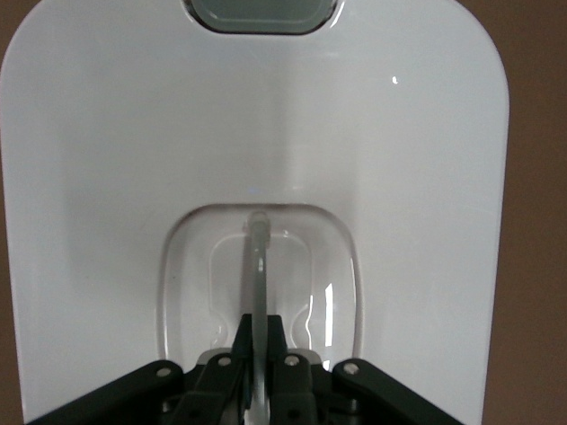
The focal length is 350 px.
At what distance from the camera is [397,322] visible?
177mm

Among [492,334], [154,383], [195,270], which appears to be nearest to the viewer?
[154,383]

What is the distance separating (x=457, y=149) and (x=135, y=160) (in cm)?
15.2

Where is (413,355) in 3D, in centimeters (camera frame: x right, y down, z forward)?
(6.8, 7.4, 17.9)

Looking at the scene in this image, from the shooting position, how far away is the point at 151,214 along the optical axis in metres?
0.166

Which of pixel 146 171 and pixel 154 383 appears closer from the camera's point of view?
pixel 154 383

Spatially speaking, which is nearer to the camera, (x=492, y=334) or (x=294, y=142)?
(x=294, y=142)

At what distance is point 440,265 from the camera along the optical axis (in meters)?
0.174

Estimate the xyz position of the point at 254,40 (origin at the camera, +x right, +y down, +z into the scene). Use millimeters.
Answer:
(-13, -76, 154)

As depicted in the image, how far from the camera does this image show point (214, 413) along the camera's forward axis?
0.085 meters

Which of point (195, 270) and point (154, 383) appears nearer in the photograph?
point (154, 383)

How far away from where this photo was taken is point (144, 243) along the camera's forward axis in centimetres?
16.8

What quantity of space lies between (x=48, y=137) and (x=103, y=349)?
4.13 inches

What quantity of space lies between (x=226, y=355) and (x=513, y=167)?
0.174 metres

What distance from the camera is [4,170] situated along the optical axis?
0.517 feet

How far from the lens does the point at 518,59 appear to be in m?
0.178

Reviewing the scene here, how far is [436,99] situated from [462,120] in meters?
0.016

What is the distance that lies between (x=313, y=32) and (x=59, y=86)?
0.114m

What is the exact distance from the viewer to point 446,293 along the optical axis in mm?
176

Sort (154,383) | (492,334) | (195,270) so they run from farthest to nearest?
(492,334) > (195,270) > (154,383)

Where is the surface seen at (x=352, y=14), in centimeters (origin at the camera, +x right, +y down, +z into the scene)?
(3.0, -8.7, 15.3)

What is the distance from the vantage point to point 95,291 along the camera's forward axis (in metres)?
0.169

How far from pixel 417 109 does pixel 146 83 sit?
0.124 meters
